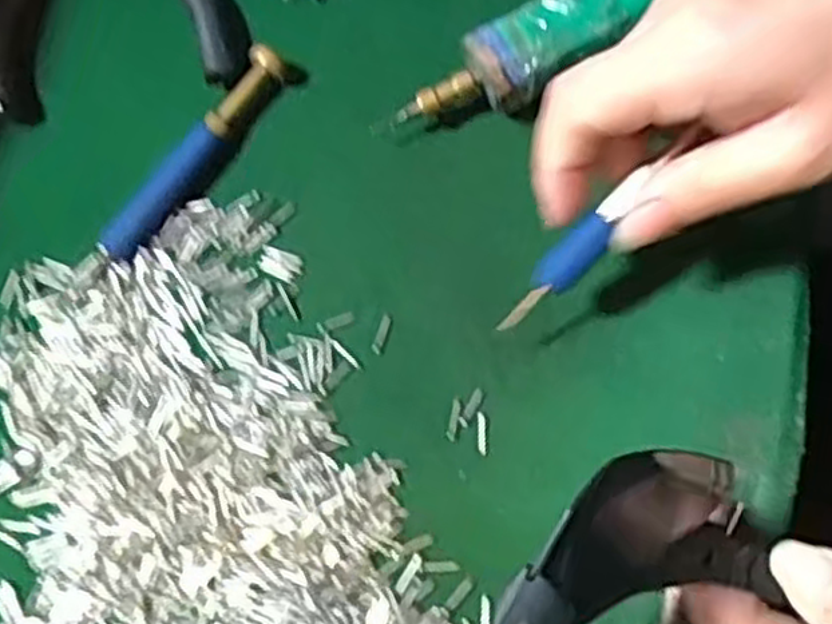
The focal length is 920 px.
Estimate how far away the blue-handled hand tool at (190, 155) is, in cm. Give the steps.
Edges: (281, 57), (115, 261)
Physical size across the view ≈ 8.9 cm
Apparent size = √((281 − 115)² + (261 − 57)²) = 263 px
Depth = focal length × physical size ÷ apparent size = 920 × 8.9 ÷ 263 = 31.1 cm
